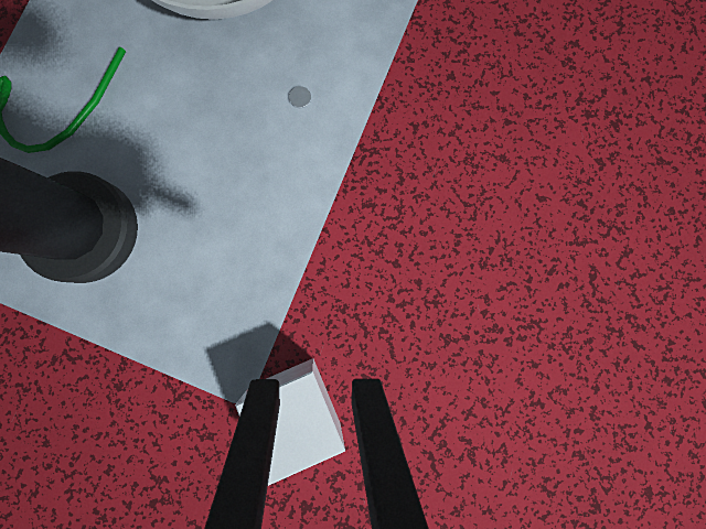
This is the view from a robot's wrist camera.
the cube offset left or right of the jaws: Left by 8 mm.
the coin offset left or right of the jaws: Left by 13 mm.
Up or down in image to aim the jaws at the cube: Down.
